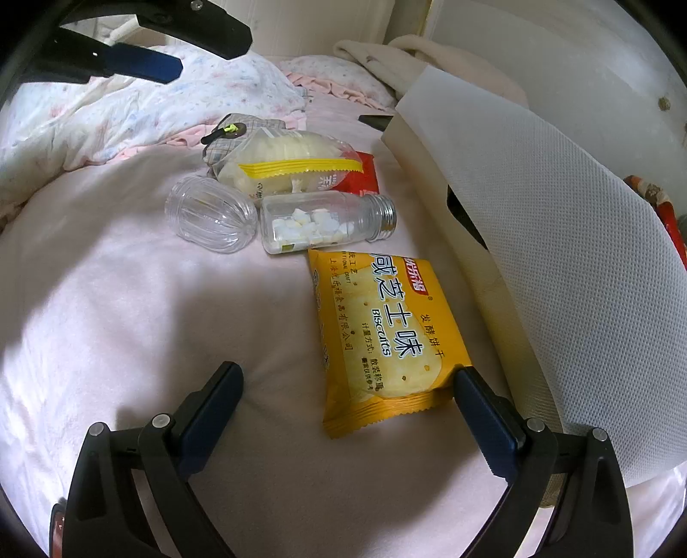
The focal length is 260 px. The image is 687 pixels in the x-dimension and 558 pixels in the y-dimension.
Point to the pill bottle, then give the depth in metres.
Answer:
[322, 222], 0.150 metres

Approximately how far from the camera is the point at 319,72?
50.5 cm

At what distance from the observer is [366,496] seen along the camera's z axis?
0.272ft

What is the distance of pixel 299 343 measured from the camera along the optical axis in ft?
0.404

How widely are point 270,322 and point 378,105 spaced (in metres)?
0.594

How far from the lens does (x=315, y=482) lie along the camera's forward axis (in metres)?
0.084

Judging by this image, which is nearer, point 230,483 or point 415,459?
point 230,483

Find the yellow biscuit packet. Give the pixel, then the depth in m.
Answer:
[382, 330], 0.121 m

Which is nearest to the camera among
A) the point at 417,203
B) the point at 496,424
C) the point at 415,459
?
the point at 496,424

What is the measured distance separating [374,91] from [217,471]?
2.342 ft

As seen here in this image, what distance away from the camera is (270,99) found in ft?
0.987

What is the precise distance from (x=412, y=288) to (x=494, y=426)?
8.6cm

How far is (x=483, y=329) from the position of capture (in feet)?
0.493

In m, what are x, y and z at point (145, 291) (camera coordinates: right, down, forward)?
(-0.116, -0.001, 0.119)

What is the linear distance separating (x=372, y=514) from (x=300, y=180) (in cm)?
17.7

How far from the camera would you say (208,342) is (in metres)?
0.112

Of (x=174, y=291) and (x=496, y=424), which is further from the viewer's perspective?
(x=174, y=291)

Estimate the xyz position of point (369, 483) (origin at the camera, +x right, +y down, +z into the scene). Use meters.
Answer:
(0.008, 0.078, 0.087)

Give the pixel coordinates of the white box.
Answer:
[536,257]

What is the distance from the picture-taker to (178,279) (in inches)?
5.11
